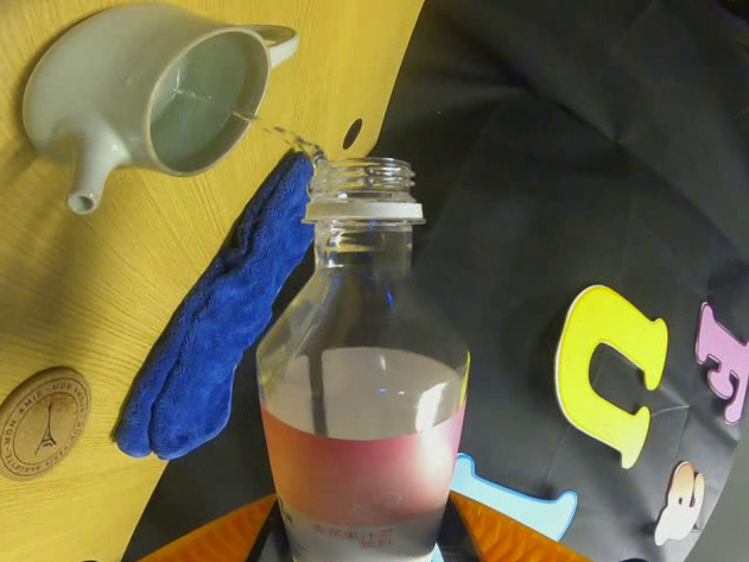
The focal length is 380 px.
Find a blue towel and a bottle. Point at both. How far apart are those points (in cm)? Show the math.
Blue towel: at (175, 414), depth ≈ 32.9 cm
Bottle: at (360, 351), depth ≈ 8.9 cm
Gap in the image plane ≈ 20.1 cm
Depth gap = 32.9 - 8.9 = 24.0 cm
Total distance = √(gap in the image plane² + depth gap²) = √(20.1² + 24.0²) = 31.3 cm
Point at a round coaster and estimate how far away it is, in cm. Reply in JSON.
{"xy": [64, 398], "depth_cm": 19.2}
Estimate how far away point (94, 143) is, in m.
0.07
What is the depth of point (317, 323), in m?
0.09
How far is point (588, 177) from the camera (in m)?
0.54
